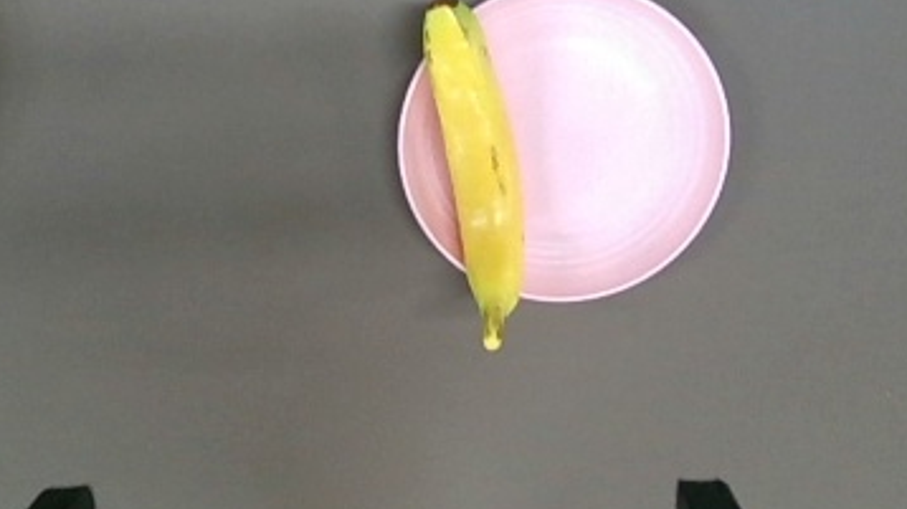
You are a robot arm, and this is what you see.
true width of the banana	4.0cm.
the banana actual length	18.3cm.
